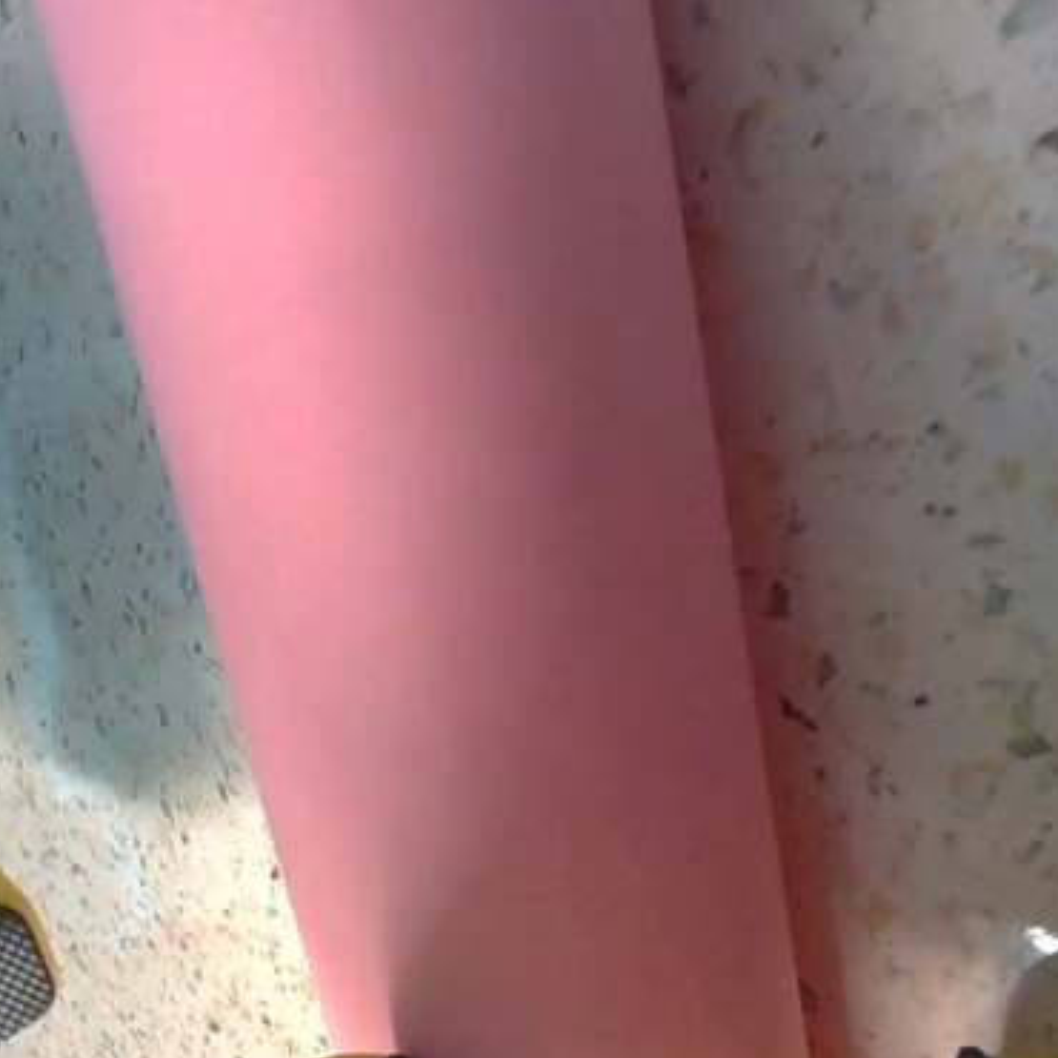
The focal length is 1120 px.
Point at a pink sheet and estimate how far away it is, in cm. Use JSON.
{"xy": [393, 230], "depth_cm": 7.0}
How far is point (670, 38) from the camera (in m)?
0.089
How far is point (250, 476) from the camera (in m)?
0.079
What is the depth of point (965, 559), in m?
0.085
